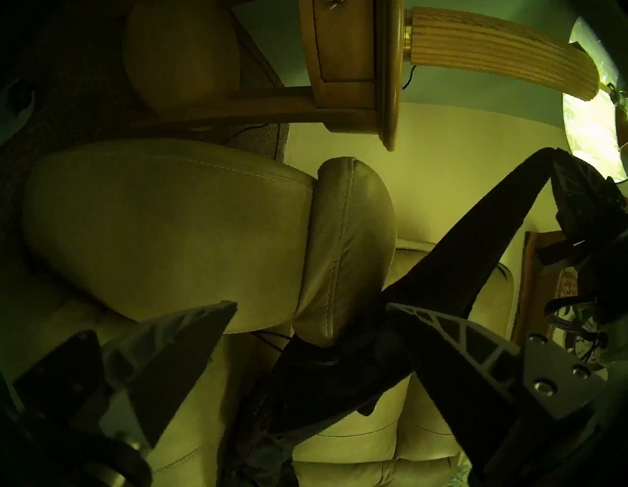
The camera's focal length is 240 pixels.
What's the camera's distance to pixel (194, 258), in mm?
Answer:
156 millimetres
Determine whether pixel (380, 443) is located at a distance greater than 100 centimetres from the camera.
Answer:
No
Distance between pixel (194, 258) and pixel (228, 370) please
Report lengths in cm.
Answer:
18.0 centimetres
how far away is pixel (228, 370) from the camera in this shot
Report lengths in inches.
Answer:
10.5 inches
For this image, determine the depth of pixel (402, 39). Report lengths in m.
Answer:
0.249 metres
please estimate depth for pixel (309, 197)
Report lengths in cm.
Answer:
20.4 centimetres
